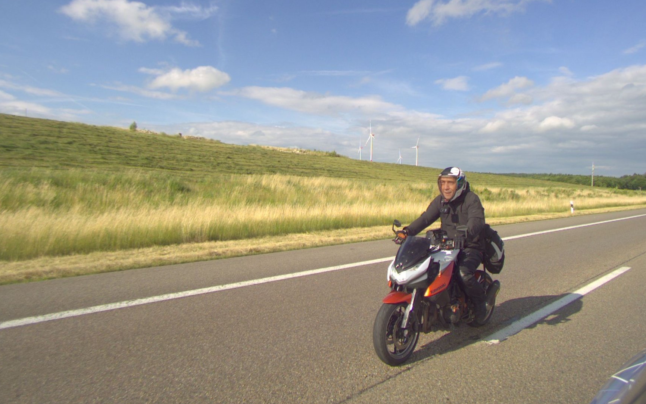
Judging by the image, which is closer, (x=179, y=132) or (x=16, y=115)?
(x=16, y=115)

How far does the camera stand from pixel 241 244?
11.6 m

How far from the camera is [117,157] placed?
3593 centimetres

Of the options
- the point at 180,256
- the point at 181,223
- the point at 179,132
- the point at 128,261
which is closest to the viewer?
the point at 128,261

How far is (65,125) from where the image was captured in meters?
57.1

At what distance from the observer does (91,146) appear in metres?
39.3

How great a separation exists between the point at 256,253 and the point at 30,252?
5.56m

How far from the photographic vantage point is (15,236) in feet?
31.7

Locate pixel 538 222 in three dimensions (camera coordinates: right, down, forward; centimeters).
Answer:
(1099, 102, 1887)

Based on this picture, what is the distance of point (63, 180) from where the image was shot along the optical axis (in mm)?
22222

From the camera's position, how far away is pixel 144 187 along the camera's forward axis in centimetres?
2390

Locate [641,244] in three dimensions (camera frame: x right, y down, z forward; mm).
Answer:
(9203, 1173, 10672)

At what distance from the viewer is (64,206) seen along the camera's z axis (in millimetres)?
18035

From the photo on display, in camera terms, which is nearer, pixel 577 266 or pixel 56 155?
pixel 577 266

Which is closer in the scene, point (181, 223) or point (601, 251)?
point (601, 251)

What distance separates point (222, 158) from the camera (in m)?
49.7

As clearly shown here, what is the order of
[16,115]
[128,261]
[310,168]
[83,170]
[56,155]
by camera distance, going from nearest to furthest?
[128,261]
[83,170]
[56,155]
[310,168]
[16,115]

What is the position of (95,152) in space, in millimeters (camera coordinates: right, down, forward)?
(-22472, -4756, 36682)

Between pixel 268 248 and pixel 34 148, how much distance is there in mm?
34148

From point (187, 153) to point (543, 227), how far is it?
43412mm

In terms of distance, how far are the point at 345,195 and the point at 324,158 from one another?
46842 mm

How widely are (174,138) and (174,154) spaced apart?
27.6m

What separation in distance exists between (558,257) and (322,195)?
18966 mm
